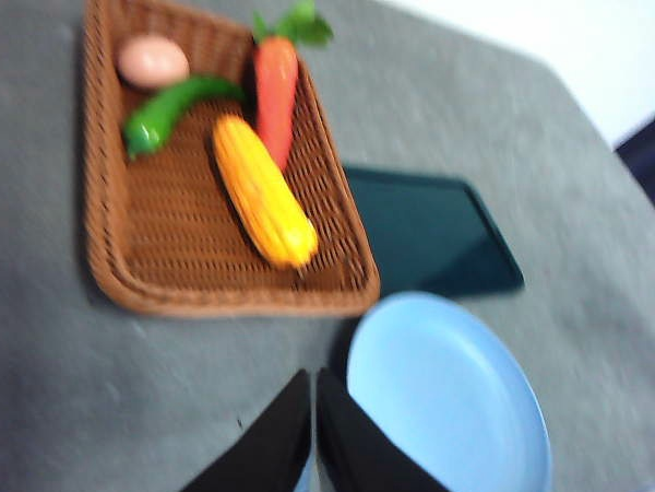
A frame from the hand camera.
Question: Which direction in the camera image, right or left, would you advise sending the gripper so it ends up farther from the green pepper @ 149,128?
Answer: Right

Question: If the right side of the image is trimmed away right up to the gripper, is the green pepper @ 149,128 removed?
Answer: No

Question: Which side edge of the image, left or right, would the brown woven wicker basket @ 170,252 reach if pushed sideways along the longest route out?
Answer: Right

